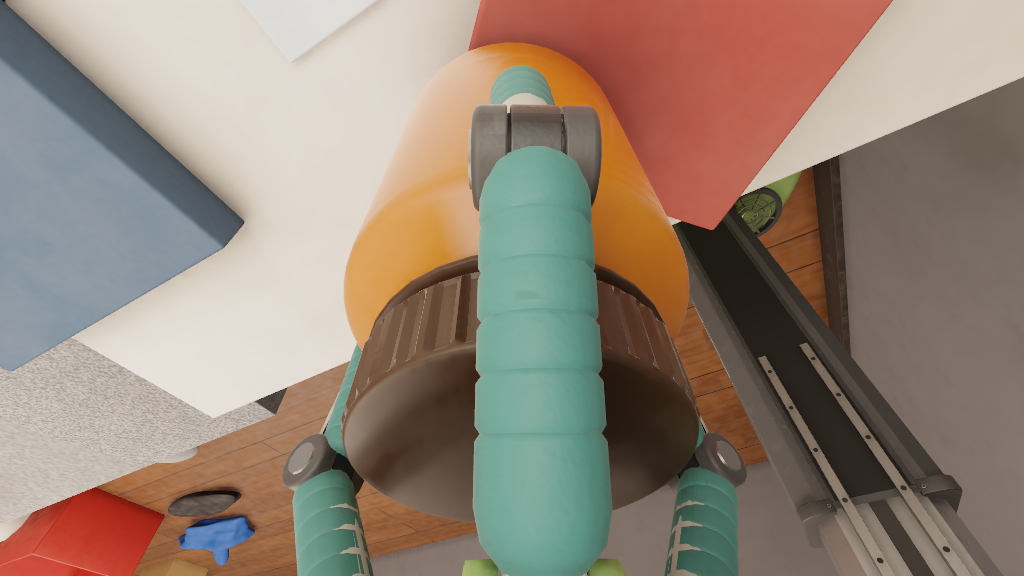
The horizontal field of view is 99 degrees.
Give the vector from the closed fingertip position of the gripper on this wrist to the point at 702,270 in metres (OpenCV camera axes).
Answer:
(0.351, -0.029, 0.687)

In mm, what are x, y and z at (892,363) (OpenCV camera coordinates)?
(1065, 211, 1237)

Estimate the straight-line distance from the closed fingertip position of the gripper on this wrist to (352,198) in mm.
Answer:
166

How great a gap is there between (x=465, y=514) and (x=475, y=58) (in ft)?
0.46

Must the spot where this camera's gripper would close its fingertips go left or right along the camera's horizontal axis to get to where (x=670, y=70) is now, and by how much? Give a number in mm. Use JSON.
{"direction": "right", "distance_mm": 61}

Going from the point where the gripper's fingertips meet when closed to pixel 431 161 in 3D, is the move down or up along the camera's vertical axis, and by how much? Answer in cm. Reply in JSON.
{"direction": "up", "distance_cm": 2.5}

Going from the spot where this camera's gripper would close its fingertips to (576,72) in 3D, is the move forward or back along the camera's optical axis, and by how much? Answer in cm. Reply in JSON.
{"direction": "forward", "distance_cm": 2.1}

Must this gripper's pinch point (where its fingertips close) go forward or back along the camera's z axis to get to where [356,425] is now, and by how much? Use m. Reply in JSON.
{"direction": "back", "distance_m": 0.051}

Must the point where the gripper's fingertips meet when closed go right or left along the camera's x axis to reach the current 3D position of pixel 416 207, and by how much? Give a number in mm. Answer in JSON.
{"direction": "left", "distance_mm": 21}

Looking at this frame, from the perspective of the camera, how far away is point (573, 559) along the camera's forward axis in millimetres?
38

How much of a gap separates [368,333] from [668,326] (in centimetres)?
7.3

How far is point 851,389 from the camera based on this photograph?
1.856ft

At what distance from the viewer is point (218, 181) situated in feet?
0.82

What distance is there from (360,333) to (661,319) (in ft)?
0.24

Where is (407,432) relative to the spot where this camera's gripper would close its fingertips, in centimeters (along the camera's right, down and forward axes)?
(-2.0, 3.0, -4.9)

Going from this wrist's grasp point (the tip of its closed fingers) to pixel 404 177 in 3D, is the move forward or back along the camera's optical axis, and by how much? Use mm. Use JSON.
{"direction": "back", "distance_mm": 32}

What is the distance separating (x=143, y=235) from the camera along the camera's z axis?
0.24 meters

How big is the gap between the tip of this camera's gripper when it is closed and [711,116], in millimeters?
120

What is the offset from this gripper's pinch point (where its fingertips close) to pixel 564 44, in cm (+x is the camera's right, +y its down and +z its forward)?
(1.9, -8.8, 3.5)

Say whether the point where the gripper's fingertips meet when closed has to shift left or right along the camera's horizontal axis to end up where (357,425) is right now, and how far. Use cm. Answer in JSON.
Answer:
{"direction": "left", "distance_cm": 2.9}
